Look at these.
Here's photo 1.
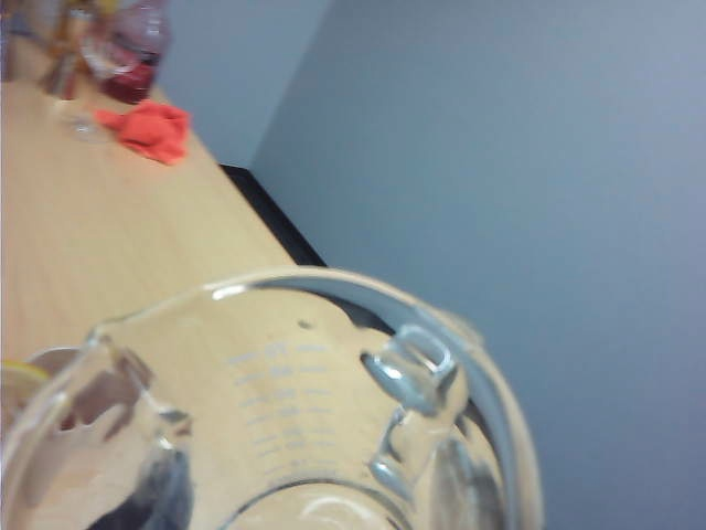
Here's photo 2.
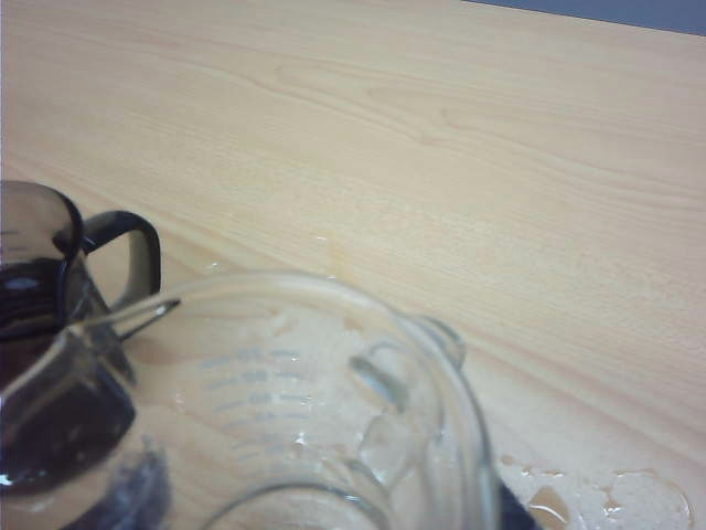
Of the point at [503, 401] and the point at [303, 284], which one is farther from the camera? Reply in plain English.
The more distant is the point at [303, 284].

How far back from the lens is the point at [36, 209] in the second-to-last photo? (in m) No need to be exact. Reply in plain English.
Close to 0.6 m.

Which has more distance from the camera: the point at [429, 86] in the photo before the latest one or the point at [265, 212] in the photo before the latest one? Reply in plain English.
The point at [265, 212] in the photo before the latest one is farther.

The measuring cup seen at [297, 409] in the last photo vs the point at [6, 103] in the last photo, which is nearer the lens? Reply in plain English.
That's the measuring cup seen at [297, 409] in the last photo.

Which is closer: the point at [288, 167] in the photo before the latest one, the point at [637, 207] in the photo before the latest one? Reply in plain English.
I'd say the point at [637, 207] in the photo before the latest one.

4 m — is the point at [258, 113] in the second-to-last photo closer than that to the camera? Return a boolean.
true

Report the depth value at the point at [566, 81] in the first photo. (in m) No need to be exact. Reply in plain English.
It's 1.5 m away.

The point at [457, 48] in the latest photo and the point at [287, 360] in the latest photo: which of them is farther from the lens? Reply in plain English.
I think the point at [457, 48] in the latest photo.

